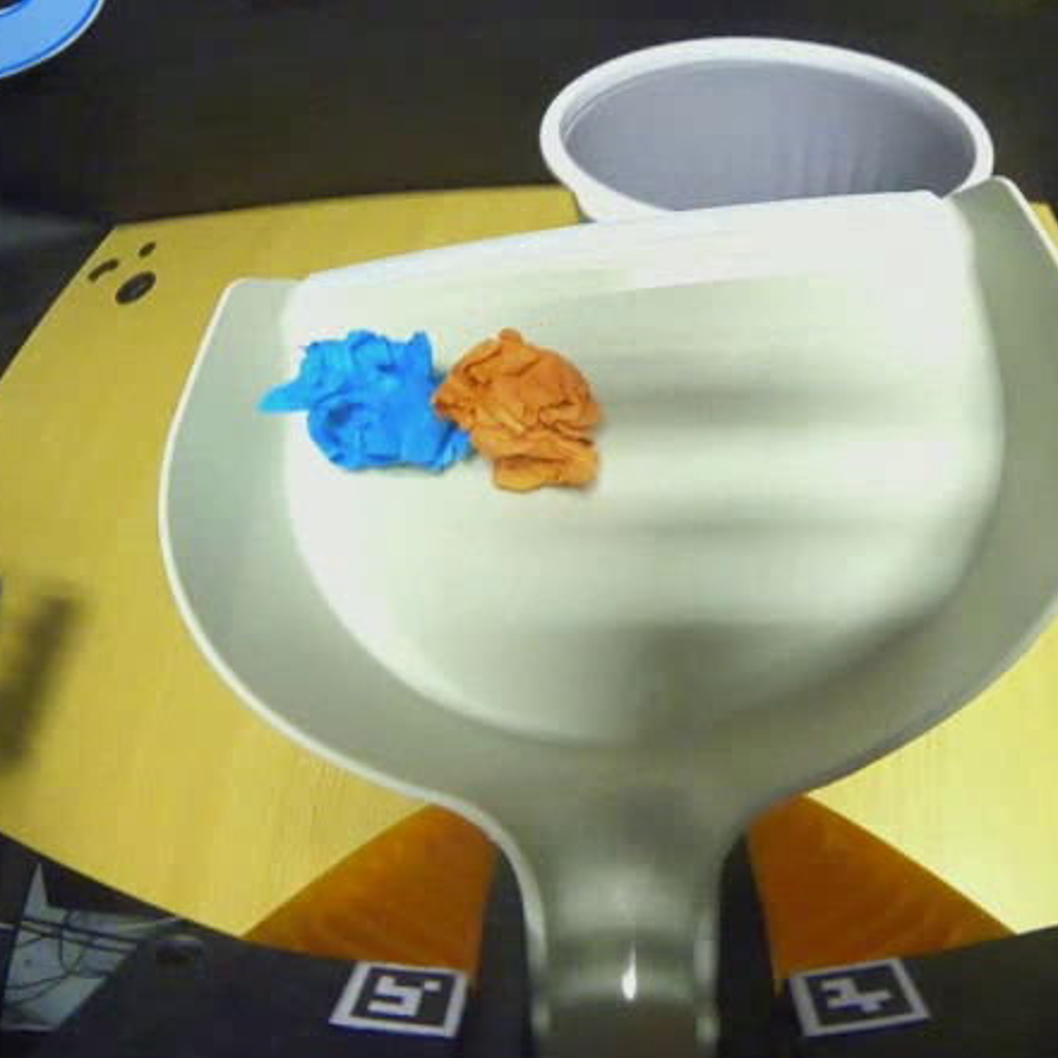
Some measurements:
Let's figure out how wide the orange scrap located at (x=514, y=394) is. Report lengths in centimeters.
Best guess: 2.9 cm.
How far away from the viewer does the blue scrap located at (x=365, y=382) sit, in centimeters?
It's about 17.9 cm away.
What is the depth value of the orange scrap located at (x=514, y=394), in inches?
About 6.7 in.
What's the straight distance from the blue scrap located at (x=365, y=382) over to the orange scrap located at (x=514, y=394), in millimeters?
I'd say 40 mm.
